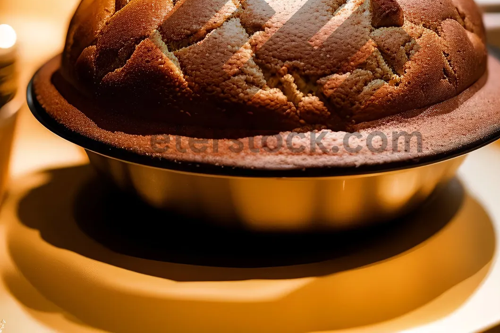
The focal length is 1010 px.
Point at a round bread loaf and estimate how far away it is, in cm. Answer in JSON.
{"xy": [275, 22], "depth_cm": 46.9}
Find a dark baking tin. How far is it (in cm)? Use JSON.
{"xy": [292, 172], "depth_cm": 44.3}
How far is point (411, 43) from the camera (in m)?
0.485
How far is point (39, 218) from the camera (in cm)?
53.5
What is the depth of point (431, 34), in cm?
49.4
